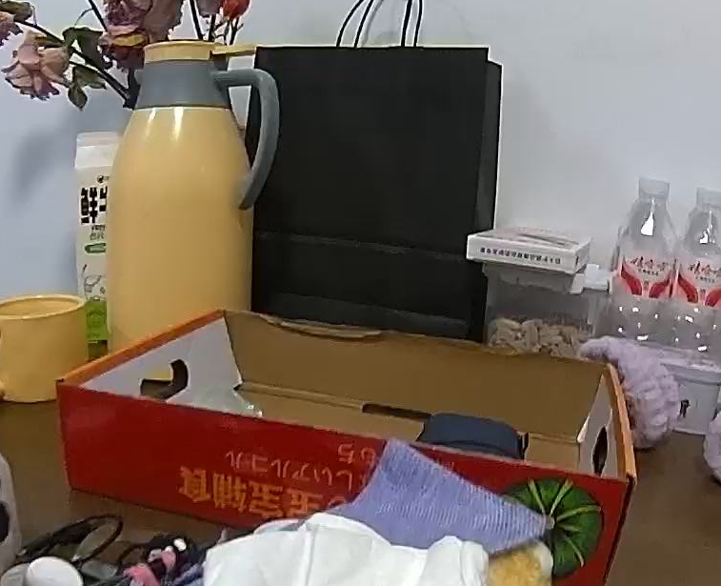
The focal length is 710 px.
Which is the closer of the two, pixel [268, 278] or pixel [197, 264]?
pixel [197, 264]

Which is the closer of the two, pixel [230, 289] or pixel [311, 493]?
pixel [311, 493]

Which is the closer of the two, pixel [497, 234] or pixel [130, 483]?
pixel [130, 483]

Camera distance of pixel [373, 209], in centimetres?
about 70.7 cm

